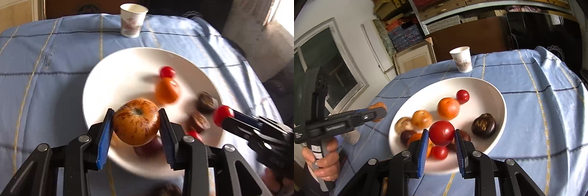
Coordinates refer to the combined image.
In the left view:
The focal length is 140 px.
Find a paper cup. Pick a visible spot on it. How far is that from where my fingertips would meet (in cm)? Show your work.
Where the fingertips would meet: at (135, 114), depth ~ 13.1 cm
Paper cup: at (132, 22), depth ~ 34.3 cm
Ahead = object depth - fingertip depth = 34.3 - 13.1 = 21.2 cm
Right of the fingertips ~ -0.7 cm
Down from the fingertips ~ -18.0 cm
Straight-line distance = sqrt(ahead**2 + right**2 + down**2) = sqrt(21.2**2 + (-0.7)**2 + (-18.0)**2) = 27.8 cm
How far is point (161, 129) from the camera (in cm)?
10.2
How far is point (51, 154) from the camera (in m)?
0.062
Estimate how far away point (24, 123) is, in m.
0.171
